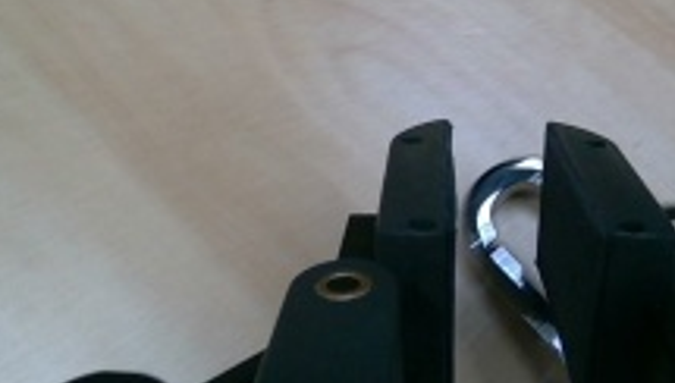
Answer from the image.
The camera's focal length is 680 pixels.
The range from the camera to pixel [572, 378] is 8.0 centimetres.
Pixel [306, 211] appears at a camera distance of 12.7 centimetres.
Measured point to point, pixel [572, 378] and pixel [535, 296] are 3.4 centimetres apart.
The camera's distance to pixel [535, 296] comes out to 11.3 centimetres.
The estimated depth of pixel [532, 183] from the camera is 12.5 centimetres.
From the look of it, pixel [149, 265] is 12.7 centimetres from the camera.
